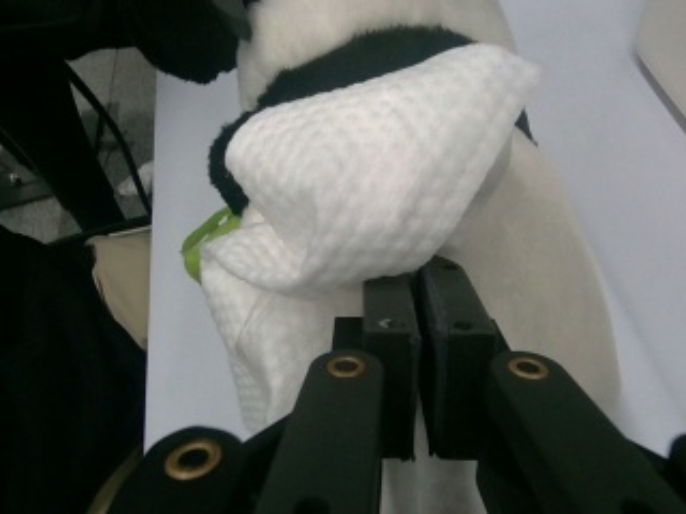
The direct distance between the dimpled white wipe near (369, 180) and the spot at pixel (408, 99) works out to two centimetres.
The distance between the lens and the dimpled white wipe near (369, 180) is nine centimetres.
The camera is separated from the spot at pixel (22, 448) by thirty-one centimetres.
